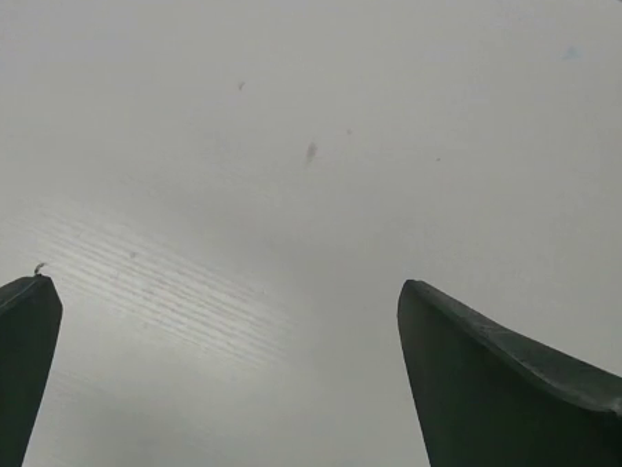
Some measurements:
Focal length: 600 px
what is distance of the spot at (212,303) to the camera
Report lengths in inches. That's 16.3 in.
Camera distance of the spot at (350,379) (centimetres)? Roughly 42.9 cm.
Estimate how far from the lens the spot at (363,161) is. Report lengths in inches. 18.4 in from the camera.
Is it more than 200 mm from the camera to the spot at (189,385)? yes
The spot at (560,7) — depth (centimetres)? 54.9 cm from the camera.
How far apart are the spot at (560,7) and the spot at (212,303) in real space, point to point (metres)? My estimate is 0.404 m.
